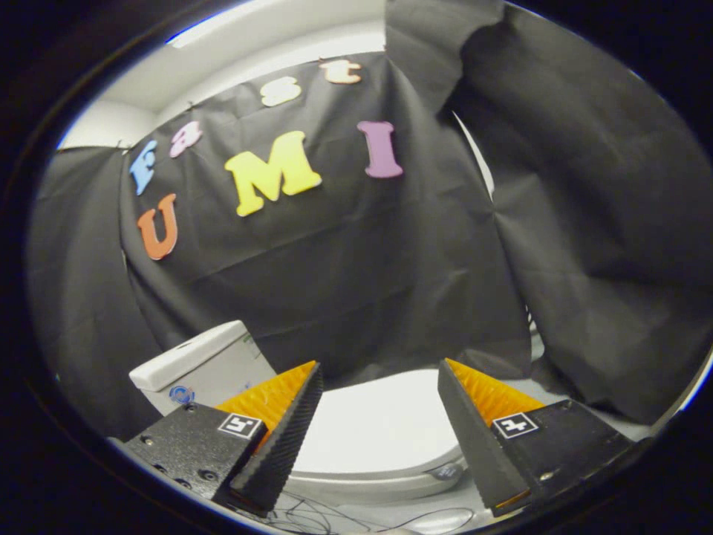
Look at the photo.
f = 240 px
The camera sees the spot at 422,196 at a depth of 93.6 centimeters.
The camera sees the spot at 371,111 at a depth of 89.5 centimeters.
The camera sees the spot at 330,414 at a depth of 46.0 centimeters.
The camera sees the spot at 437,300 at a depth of 93.1 centimeters.
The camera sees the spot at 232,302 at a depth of 95.4 centimeters.
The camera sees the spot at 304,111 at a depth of 88.5 centimeters.
